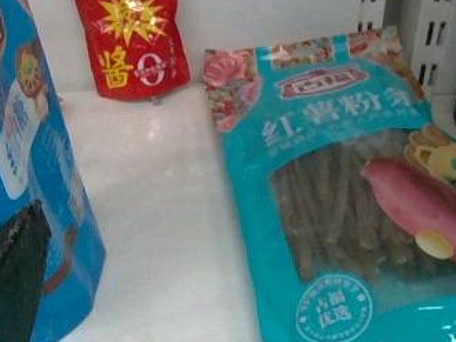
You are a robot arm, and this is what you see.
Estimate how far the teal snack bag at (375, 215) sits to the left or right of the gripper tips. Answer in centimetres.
8.7 centimetres to the right, more or less.
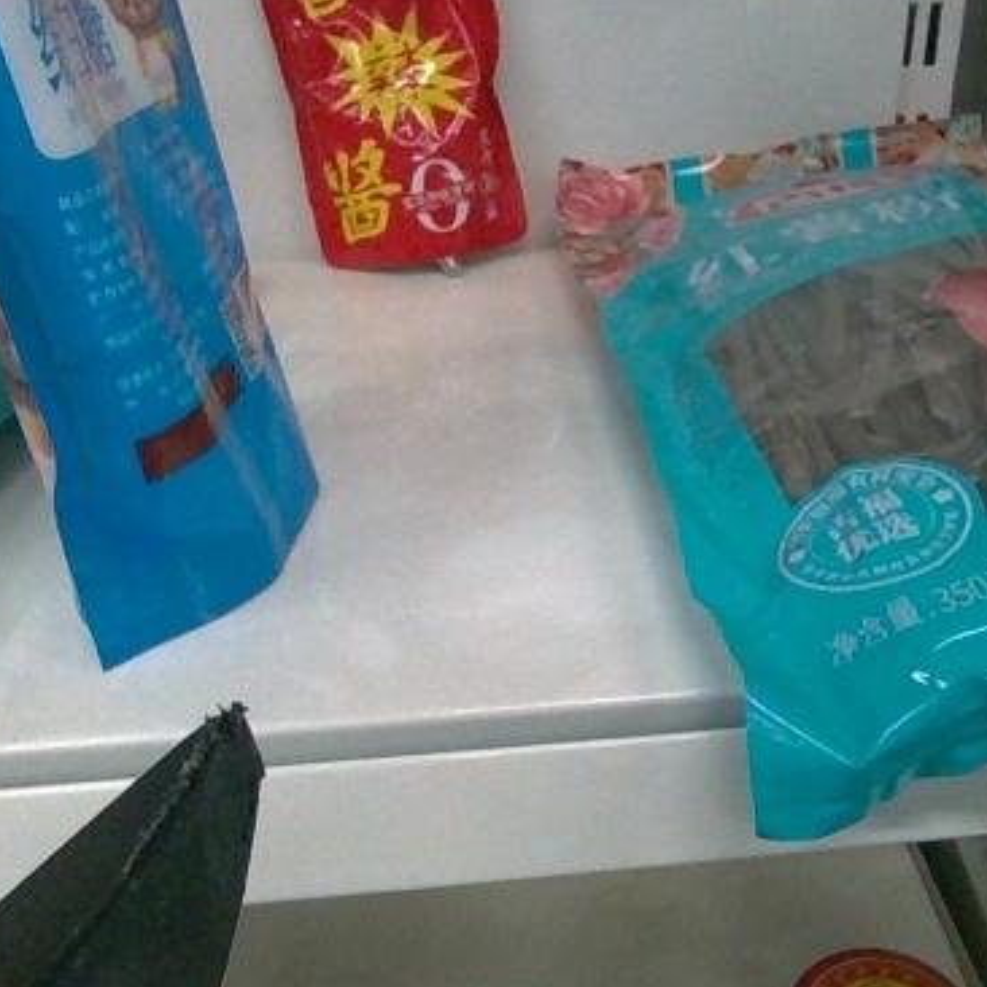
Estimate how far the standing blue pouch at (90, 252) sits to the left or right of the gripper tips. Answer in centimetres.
10.5 centimetres to the left, more or less.
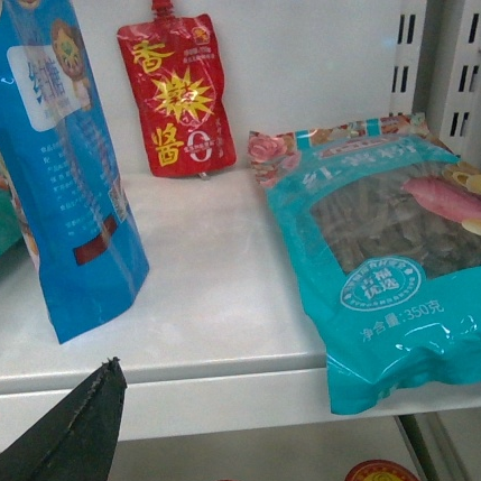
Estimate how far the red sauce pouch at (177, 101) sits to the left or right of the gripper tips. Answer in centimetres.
9.4 centimetres to the left, more or less.
